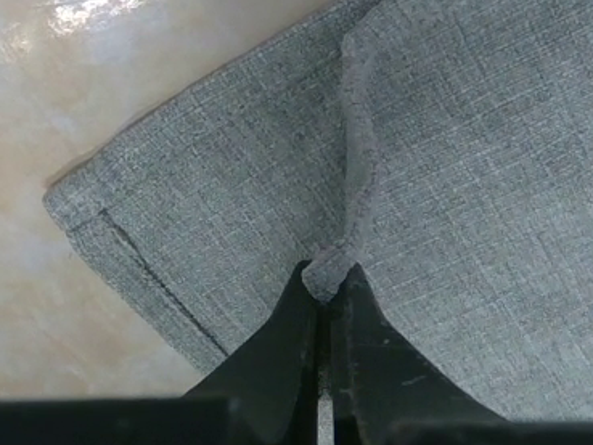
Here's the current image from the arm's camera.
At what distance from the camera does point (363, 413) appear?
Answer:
Maybe 7 cm.
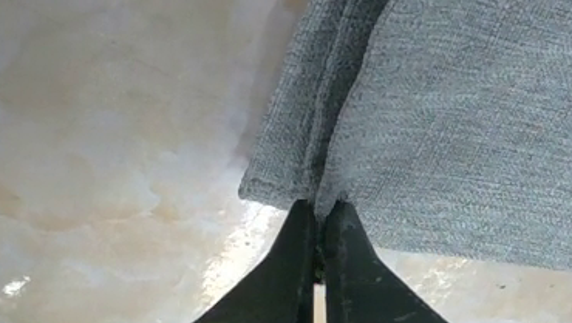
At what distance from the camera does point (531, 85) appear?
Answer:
Maybe 15 cm.
